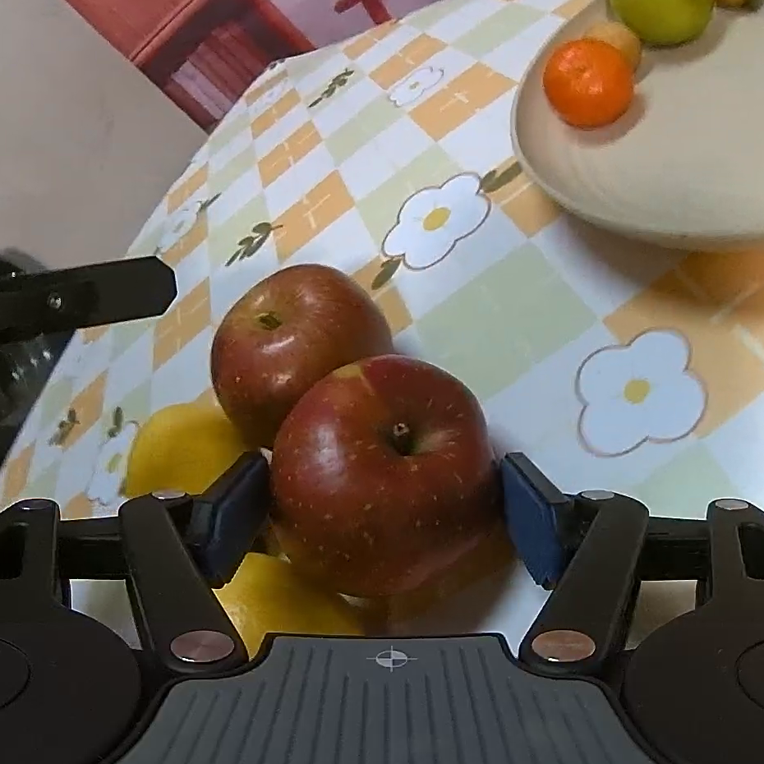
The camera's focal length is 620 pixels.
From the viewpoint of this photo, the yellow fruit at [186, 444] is 197 mm away.
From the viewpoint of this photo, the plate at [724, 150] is 184 mm away.
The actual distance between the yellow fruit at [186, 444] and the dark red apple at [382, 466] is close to 101 mm.
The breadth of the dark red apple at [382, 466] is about 49 mm.
